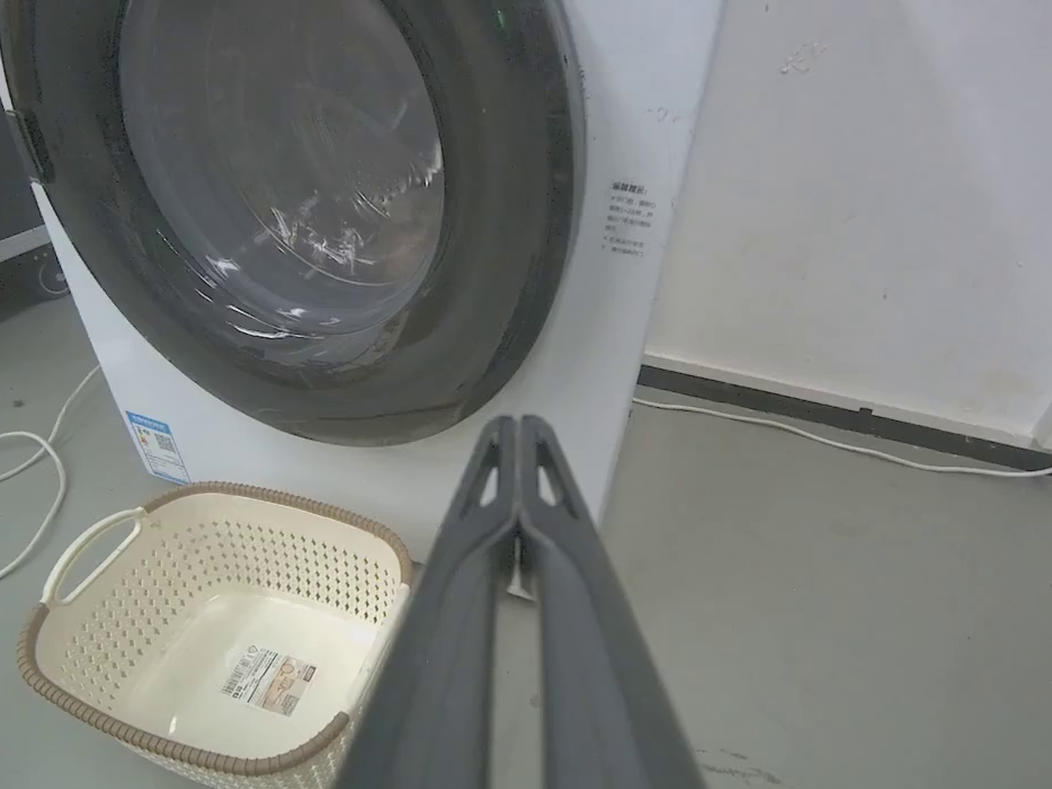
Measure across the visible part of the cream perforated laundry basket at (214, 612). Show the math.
Physical size ~ 26.1 cm
Edges: (156, 762), (263, 489)
Size in pixels = sqrt((263 - 156)**2 + (762 - 489)**2) = 293 px
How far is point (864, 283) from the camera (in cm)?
81.7
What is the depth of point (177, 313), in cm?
51.2
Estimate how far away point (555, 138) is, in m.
0.305
